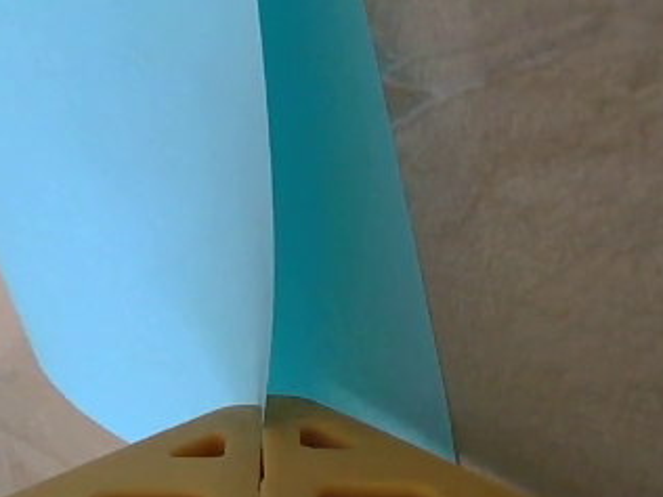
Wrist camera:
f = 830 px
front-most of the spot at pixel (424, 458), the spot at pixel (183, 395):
the spot at pixel (424, 458)
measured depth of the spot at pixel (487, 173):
7.5 centimetres
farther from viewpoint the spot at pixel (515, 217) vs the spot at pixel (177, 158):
the spot at pixel (177, 158)
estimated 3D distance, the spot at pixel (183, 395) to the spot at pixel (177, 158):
4.8 centimetres
